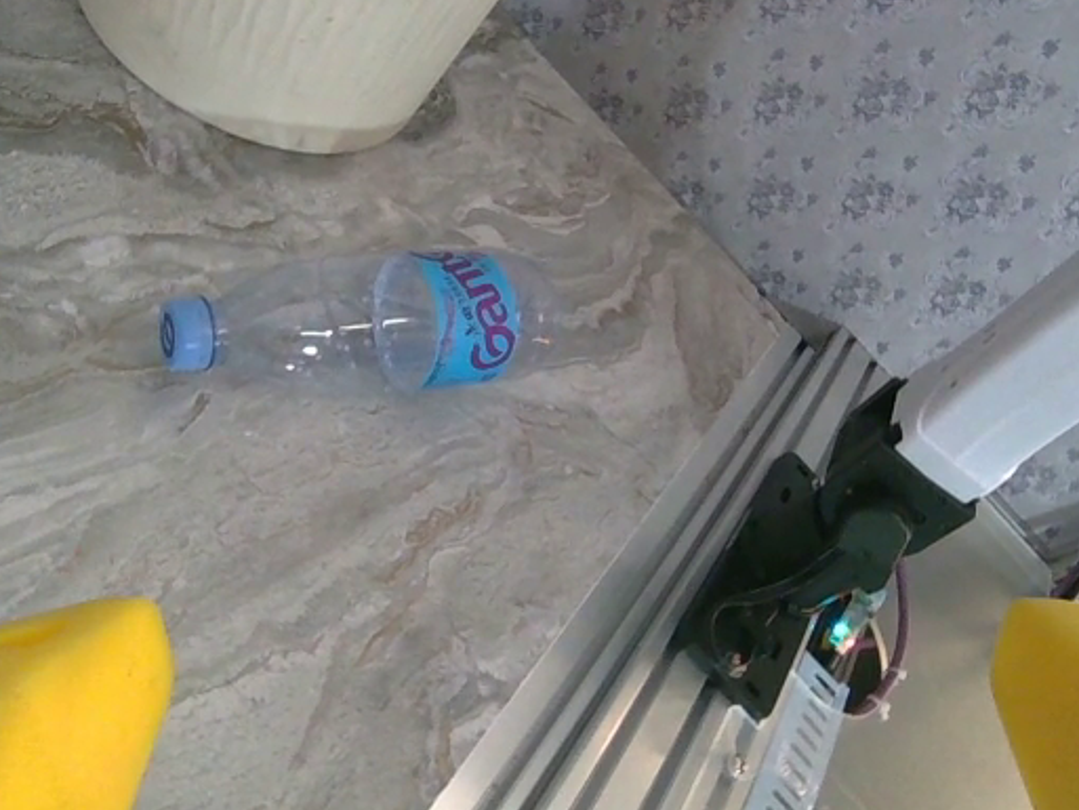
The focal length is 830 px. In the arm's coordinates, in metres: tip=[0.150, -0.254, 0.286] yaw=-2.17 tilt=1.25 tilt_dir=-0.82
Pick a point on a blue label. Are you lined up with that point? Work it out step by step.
Blue label: pixel (467, 320)
Spot straight below the gripper: below the image
Gap right in the image ≈ 0.066 m
Gap up in the image ≈ 0.242 m
Image right, in the arm's axes = (cos(yaw), sin(yaw)) = (cos(-2.17), sin(-2.17)) = (-0.564, -0.826)
Image up, in the arm's axes = (-sin(yaw), cos(yaw)) = (0.826, -0.564)
Move = gap right × image right + gap up × image up = 0.066 × (-0.564, -0.826) + 0.242 × (0.826, -0.564) = (0.163, -0.191) m
New position = tip + move = (0.150, -0.254) + (0.163, -0.191) = (0.313, -0.445) m
Distance to move = √(0.163² + (-0.191)²) = 0.251 m
Lined up (within 0.02 m)? 0.251 ≥ 0.02, so no
